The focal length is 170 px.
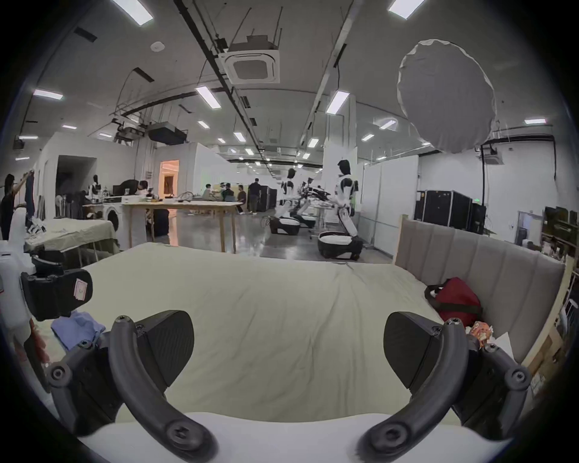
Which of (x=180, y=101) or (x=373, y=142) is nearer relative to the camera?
(x=180, y=101)

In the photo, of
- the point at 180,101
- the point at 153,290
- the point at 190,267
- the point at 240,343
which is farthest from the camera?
the point at 180,101

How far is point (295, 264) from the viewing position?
104.9cm

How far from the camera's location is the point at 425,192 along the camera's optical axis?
339.3cm

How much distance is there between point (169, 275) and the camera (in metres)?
0.700

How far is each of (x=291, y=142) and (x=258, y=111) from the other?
7.547 ft

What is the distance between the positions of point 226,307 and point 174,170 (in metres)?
7.880

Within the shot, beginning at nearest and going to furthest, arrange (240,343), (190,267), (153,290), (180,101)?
(240,343)
(153,290)
(190,267)
(180,101)

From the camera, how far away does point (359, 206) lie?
154.20 inches

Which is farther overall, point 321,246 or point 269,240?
point 269,240

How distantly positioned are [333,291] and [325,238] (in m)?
1.879

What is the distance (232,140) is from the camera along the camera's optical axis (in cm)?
732.9

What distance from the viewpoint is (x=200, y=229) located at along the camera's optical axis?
12.796 feet

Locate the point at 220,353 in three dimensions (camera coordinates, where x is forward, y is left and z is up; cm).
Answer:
(34.8, 18.0, -31.6)

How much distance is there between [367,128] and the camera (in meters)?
6.397

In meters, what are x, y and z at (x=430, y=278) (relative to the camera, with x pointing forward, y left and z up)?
(0.701, -0.768, -0.255)

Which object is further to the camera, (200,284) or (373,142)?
(373,142)

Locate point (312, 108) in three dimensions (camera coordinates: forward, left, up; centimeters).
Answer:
(490.4, -79.6, 426.0)

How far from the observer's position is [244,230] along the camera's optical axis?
4227 mm

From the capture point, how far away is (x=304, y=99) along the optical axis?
5.421 metres

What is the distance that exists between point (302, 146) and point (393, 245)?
681.9 centimetres

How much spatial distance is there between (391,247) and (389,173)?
4.481 ft

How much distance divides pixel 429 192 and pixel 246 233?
4602 mm
